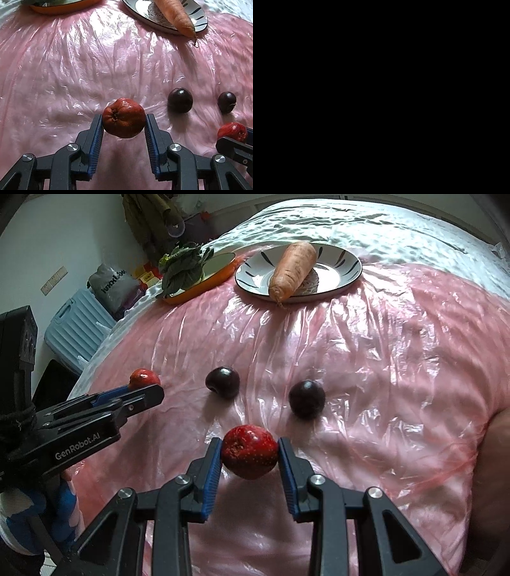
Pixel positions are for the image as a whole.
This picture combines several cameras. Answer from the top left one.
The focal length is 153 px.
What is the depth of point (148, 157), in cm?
13.0
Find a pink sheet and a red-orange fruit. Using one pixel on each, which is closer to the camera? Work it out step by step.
Pink sheet: pixel (71, 65), depth ≈ 15.8 cm
Red-orange fruit: pixel (123, 122), depth ≈ 10.1 cm
Comparison: 10.1 < 15.8
Closer: red-orange fruit
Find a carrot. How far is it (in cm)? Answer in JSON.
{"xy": [172, 9], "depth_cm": 22.3}
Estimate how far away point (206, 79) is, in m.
0.186
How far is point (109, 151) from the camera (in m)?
0.126
